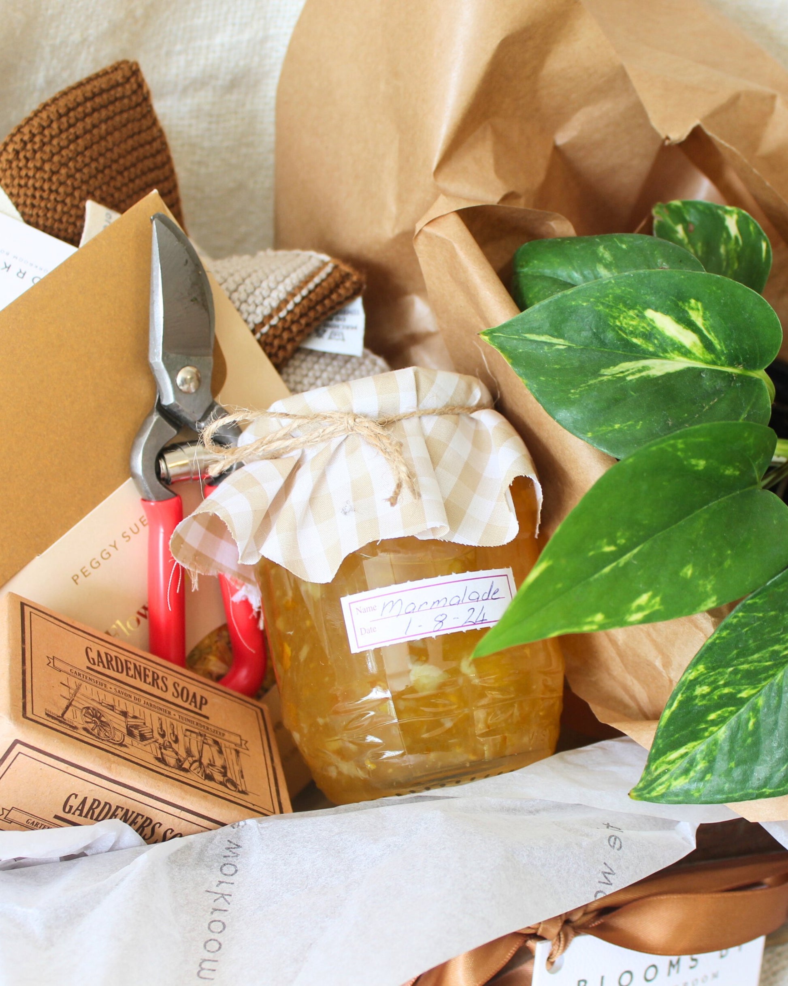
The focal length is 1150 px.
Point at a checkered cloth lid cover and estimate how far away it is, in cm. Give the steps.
Position in the image: (363, 482)
Edge pixels: (173, 541), (516, 435)
Apparent size = sqrt((516 - 173)^2 + (541 - 435)^2) = 359 px
Real size: about 10.0 cm
Distance = focal length * real size / apparent size = 1150 * 10.0 / 359 = 32.0 cm
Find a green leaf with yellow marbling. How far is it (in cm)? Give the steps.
Position in the image: (644, 356)
Edge pixels: (488, 341), (777, 347)
Apparent size = sqrt((777 - 488)^2 + (347 - 341)^2) = 289 px
Real size: about 7.3 cm
Distance = focal length * real size / apparent size = 1150 * 7.3 / 289 = 29.0 cm
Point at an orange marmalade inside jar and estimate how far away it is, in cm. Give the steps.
Position in the image: (410, 679)
Edge pixels: (274, 664), (561, 684)
Apparent size = sqrt((561 - 274)^2 + (684 - 664)^2) = 288 px
Real size: about 8.2 cm
Distance = focal length * real size / apparent size = 1150 * 8.2 / 288 = 32.7 cm
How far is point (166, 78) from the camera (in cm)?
44.9
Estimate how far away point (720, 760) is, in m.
0.28
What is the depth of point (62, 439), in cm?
34.6
